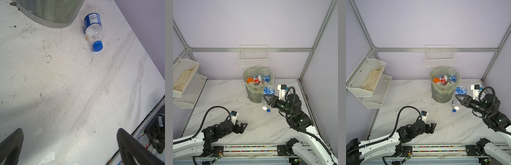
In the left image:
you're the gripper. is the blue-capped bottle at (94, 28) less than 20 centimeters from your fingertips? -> No.
